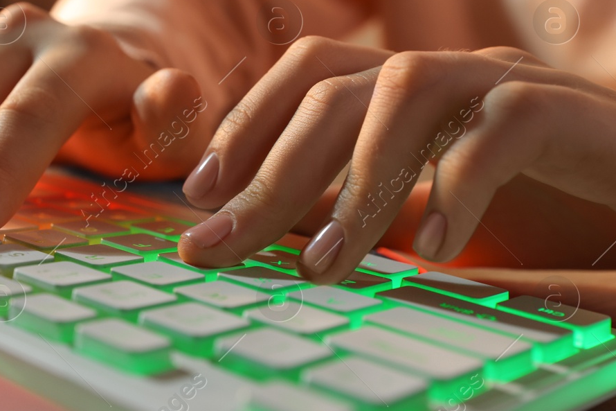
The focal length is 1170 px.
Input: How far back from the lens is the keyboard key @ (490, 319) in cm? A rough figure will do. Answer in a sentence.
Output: The distance between the lens and the keyboard key @ (490, 319) is 20 cm.
